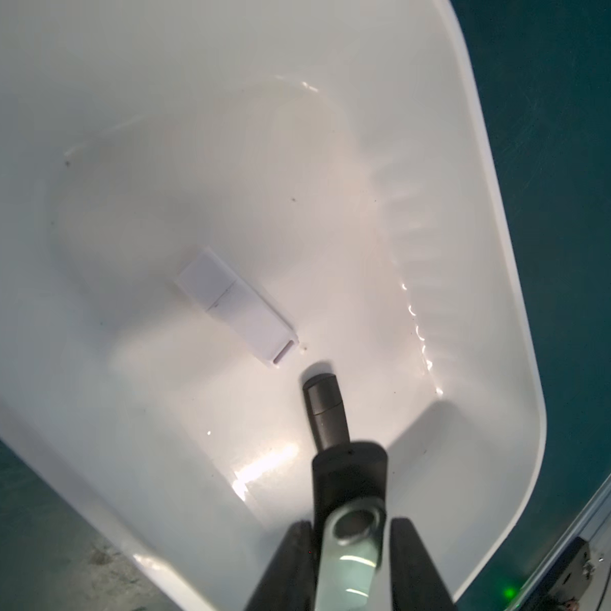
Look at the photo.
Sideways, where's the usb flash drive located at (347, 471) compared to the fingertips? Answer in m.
left: 0.002 meters
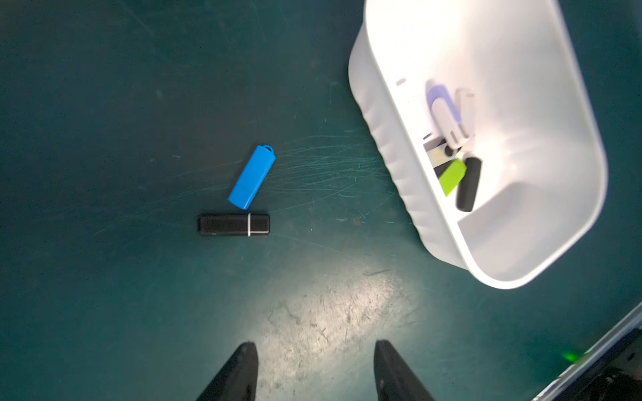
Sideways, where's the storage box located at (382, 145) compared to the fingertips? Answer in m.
right: 0.056 meters
